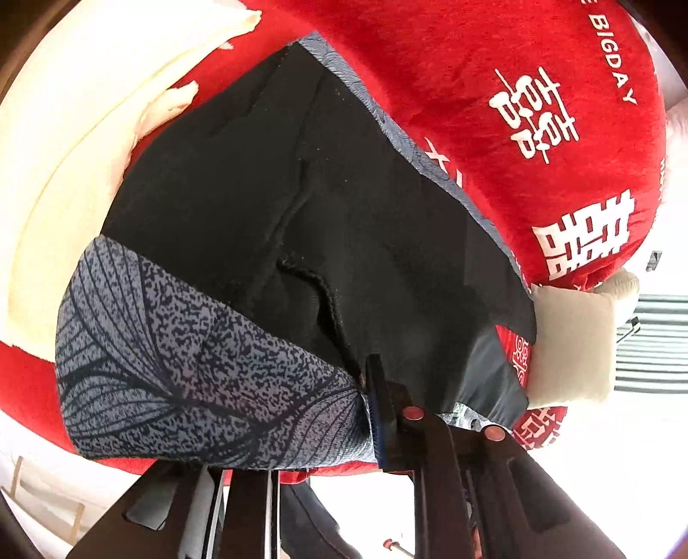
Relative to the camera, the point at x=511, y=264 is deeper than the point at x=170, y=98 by 381 mm.
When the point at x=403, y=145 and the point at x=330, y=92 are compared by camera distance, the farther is the point at x=403, y=145.
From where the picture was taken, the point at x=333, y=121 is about 193 mm away.
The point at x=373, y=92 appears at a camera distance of 279 mm.
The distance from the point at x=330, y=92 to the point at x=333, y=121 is 38 mm.
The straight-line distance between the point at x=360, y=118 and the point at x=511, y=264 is 442 mm.
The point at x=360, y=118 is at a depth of 226 mm.
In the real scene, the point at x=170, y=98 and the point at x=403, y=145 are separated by 269 mm, point to point.
